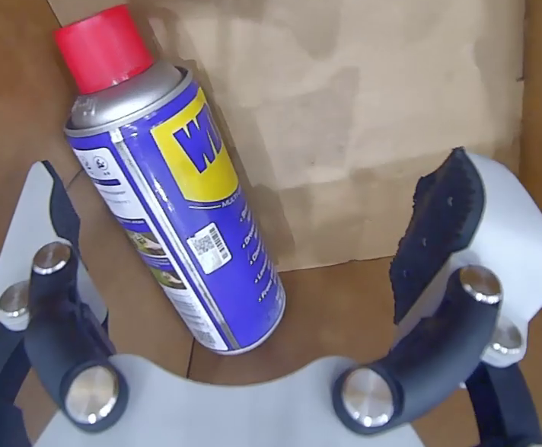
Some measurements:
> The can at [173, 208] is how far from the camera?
159 millimetres
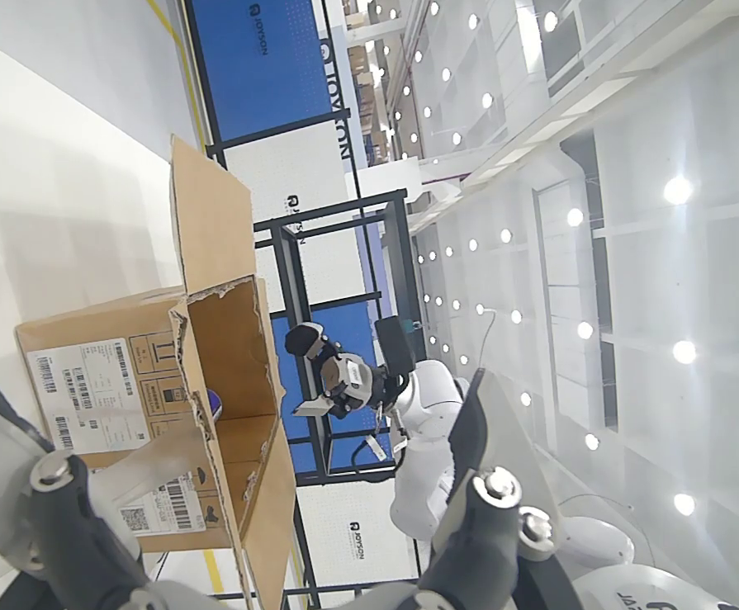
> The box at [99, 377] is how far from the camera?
293 millimetres
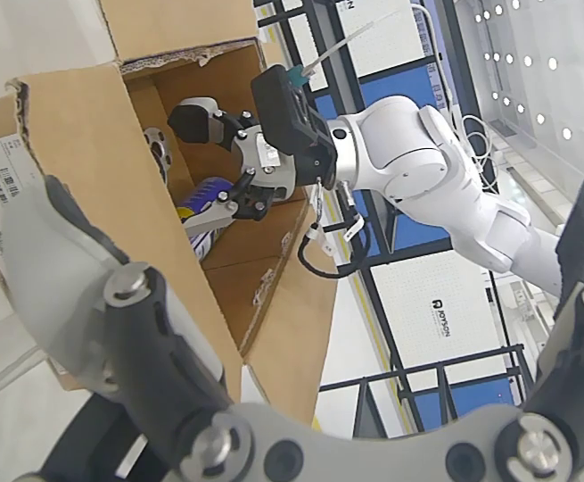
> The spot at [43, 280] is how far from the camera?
90 millimetres
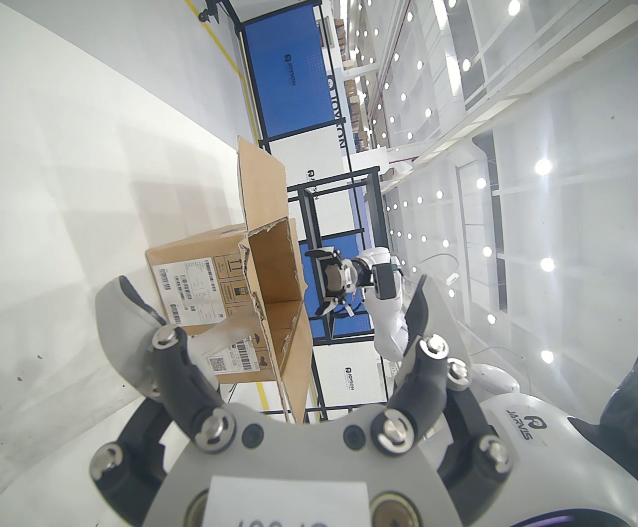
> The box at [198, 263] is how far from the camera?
333 millimetres
